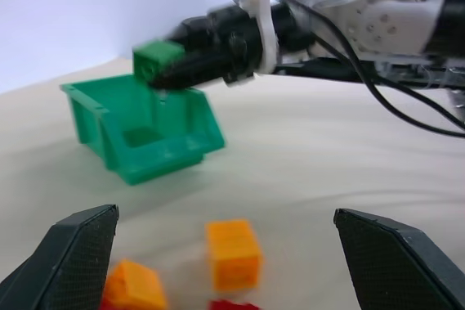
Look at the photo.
The stray yellow-orange brick near (235, 253) width (meters)? -> 0.032 metres
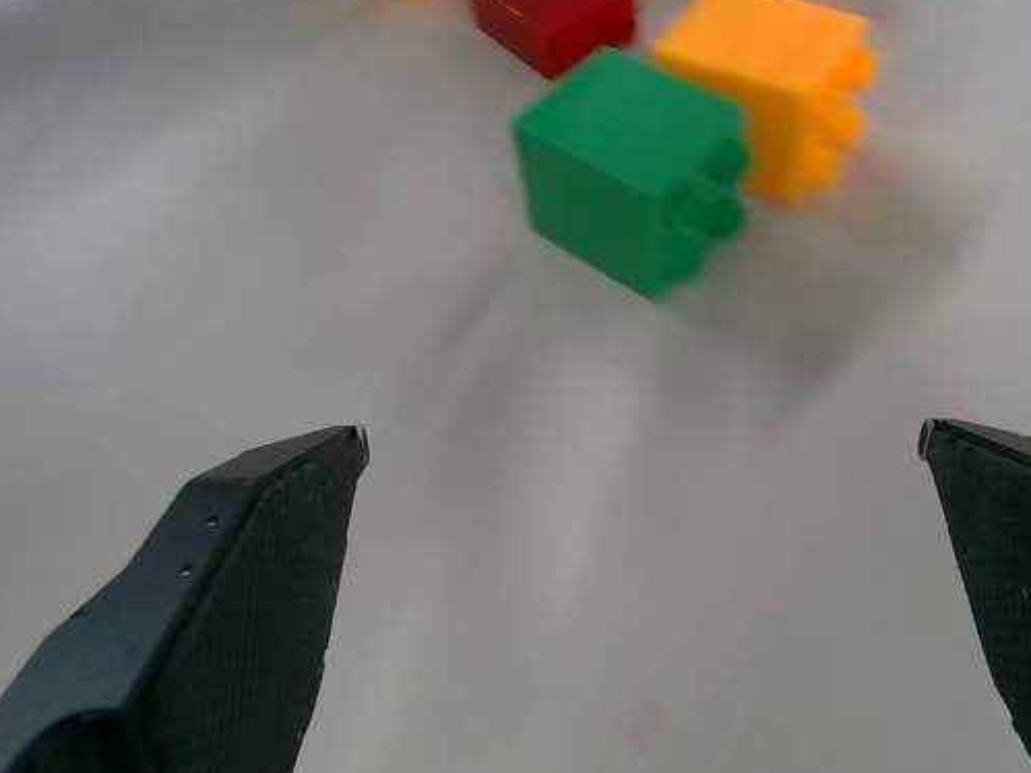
The green block near (633, 153) width (meters)? -> 0.051 metres
